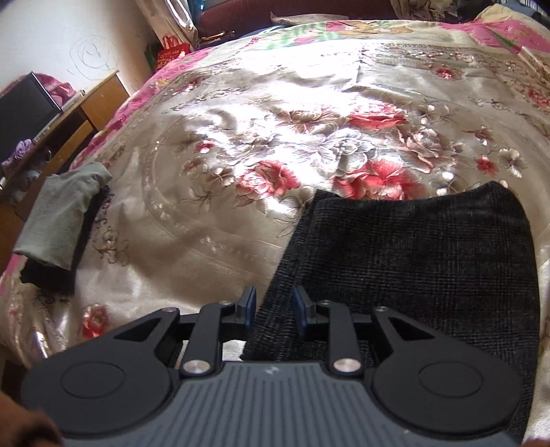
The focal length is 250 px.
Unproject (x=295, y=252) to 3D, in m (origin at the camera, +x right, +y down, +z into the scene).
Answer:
(0.020, 0.017, 0.204)

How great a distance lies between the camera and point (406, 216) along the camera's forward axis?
0.600ft

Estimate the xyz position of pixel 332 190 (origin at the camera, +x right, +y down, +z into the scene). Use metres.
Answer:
(0.068, -0.045, 0.277)

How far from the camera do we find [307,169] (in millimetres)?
309

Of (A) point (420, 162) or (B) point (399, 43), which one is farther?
(B) point (399, 43)

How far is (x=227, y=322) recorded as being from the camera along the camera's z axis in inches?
3.54

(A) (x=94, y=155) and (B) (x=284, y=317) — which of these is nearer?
(B) (x=284, y=317)

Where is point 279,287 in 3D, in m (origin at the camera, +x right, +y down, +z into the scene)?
(0.007, 0.042, 0.186)

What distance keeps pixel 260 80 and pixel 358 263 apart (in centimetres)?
53.8

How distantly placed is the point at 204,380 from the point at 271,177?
0.921 feet

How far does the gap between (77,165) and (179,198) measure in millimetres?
649

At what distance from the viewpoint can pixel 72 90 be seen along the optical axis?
118.5cm

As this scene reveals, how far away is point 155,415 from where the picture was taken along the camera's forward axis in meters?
0.036

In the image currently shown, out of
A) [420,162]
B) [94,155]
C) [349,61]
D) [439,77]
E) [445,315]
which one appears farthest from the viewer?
[94,155]

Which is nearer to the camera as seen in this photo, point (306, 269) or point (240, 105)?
point (306, 269)

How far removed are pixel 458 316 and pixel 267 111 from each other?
16.86 inches

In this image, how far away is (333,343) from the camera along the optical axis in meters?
0.067

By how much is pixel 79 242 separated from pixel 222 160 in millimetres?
294

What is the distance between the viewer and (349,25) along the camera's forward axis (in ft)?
2.522

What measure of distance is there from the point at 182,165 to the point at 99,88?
1.348 metres

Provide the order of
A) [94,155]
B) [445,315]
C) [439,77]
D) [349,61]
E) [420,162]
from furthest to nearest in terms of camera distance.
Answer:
[94,155], [349,61], [439,77], [420,162], [445,315]

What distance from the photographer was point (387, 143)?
0.304m

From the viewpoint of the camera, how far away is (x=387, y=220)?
18.5 centimetres
